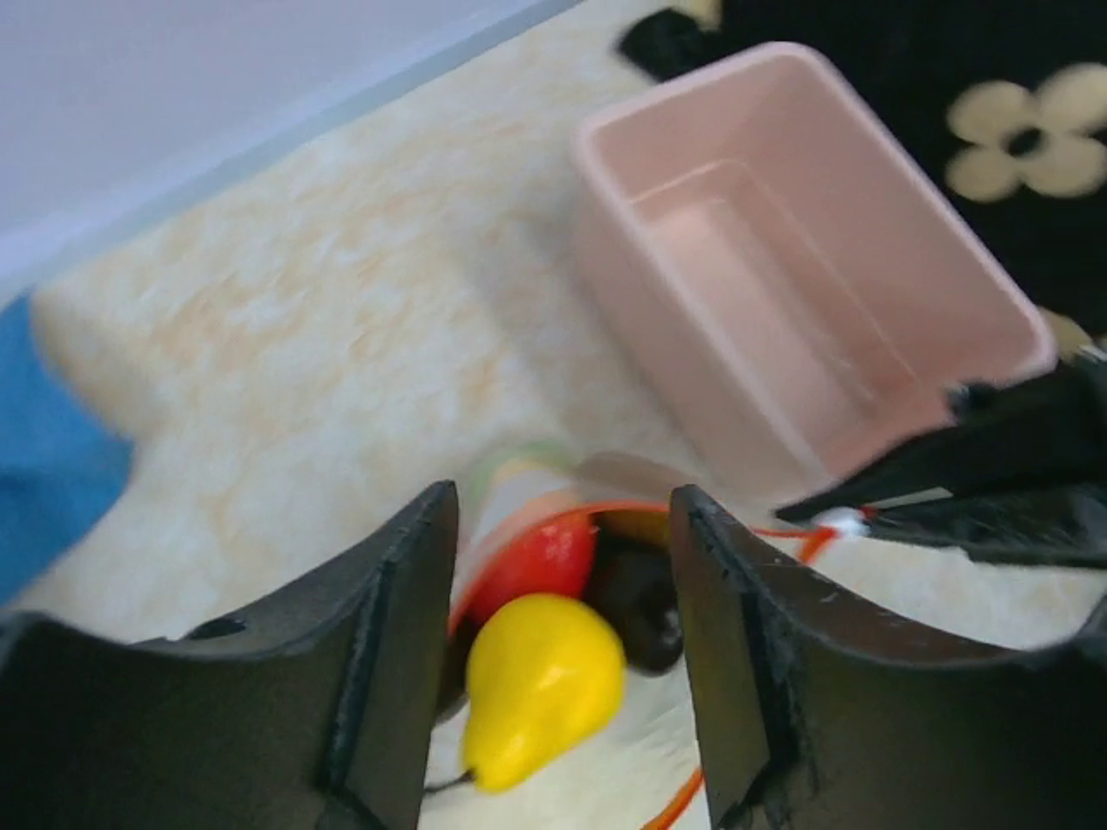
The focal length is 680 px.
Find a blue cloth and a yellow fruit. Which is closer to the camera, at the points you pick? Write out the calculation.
Blue cloth: at (63, 466), depth ~ 38.6 cm
Yellow fruit: at (547, 664), depth ~ 28.2 cm
Comparison: 28.2 < 38.6
Closer to the camera: yellow fruit
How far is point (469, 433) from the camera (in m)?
0.495
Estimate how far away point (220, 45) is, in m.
0.478
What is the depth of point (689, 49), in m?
0.640
